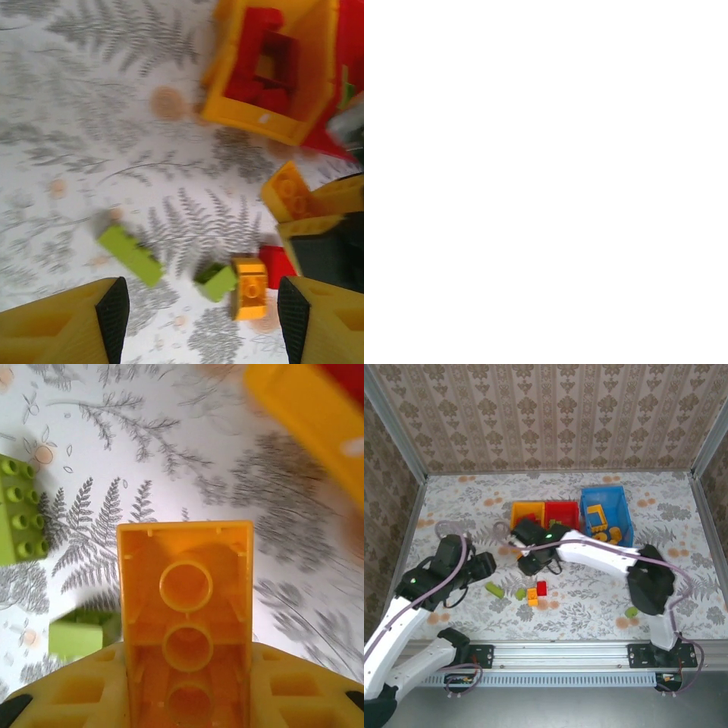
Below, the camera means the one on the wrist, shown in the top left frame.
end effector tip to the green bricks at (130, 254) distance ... 17.2 centimetres
